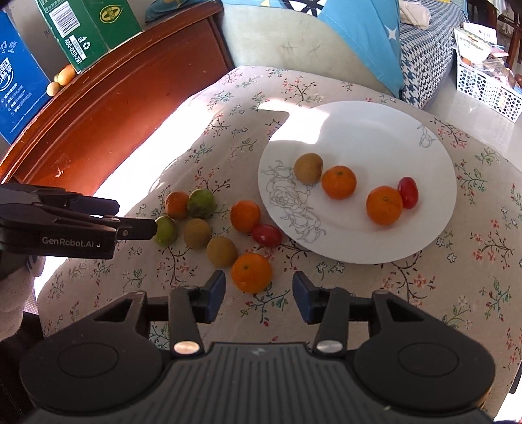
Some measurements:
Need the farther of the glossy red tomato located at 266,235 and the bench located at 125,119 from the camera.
bench
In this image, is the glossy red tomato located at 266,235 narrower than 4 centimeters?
yes
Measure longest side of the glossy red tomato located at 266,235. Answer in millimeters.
28
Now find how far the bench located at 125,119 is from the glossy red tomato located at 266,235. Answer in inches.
12.5
